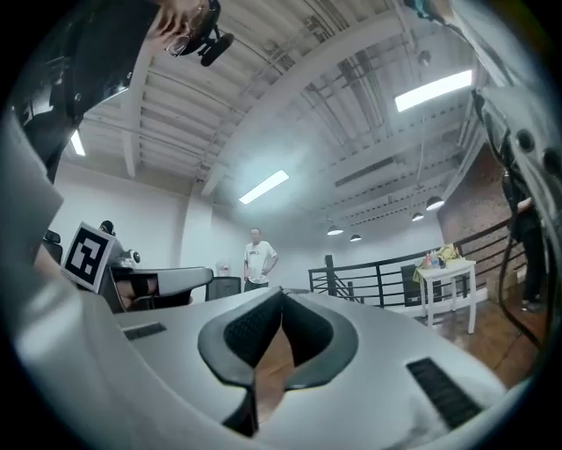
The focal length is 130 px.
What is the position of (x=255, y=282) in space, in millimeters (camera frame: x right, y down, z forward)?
(-424, 1006, 2037)

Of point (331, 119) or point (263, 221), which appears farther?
point (263, 221)

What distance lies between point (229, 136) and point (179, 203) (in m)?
1.78

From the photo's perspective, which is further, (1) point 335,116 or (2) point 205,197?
(2) point 205,197

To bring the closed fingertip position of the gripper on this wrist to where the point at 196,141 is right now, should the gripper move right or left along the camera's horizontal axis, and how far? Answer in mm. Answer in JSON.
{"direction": "left", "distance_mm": 1379}

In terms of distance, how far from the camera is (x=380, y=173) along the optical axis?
235.0 centimetres

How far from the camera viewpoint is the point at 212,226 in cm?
281.3

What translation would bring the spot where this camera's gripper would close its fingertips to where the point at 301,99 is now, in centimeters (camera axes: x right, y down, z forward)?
(26.1, -161.0, 122.8)

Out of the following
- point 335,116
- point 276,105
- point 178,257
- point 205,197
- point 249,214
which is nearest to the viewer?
point 276,105

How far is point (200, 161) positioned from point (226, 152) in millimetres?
912

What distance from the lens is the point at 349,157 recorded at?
2315 millimetres

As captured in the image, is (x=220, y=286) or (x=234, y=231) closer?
(x=220, y=286)

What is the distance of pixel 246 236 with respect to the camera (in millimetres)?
3428

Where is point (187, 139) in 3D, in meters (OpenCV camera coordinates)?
(-1.517, -1.319, 1.661)

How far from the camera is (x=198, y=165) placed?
88.63 inches

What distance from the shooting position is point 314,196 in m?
3.73

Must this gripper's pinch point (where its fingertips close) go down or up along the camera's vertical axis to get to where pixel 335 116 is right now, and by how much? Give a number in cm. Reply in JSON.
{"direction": "up", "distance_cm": 158.0}

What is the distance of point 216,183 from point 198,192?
2.220ft

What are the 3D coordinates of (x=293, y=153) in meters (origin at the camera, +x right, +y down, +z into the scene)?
(0.216, -1.235, 2.252)

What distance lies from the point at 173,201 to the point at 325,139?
3.19m

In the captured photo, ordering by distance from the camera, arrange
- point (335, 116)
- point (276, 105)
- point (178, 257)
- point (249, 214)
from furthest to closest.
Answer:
1. point (249, 214)
2. point (178, 257)
3. point (335, 116)
4. point (276, 105)

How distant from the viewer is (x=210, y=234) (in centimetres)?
273.7

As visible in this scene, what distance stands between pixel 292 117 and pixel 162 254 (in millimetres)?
3212

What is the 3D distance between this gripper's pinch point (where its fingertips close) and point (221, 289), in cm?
183.2

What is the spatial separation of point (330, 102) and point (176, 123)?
7.169ft

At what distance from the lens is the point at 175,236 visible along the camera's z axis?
2.22 metres

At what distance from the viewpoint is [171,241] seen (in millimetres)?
2149
